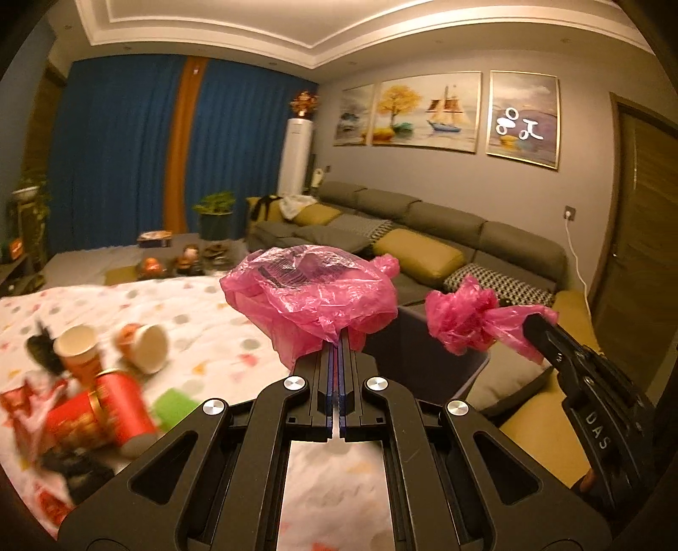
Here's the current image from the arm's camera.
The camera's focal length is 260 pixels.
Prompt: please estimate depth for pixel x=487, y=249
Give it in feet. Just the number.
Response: 5.0

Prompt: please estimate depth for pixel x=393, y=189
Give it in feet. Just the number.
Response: 7.8

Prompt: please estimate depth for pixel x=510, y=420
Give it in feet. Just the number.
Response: 1.3

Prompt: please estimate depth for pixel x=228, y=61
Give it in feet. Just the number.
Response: 7.5

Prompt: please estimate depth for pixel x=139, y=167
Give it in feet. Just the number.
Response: 7.1

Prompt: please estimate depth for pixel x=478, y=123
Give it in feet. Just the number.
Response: 5.2

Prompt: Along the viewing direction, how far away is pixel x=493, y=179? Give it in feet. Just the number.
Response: 5.2

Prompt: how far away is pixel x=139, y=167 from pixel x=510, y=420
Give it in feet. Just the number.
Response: 11.5

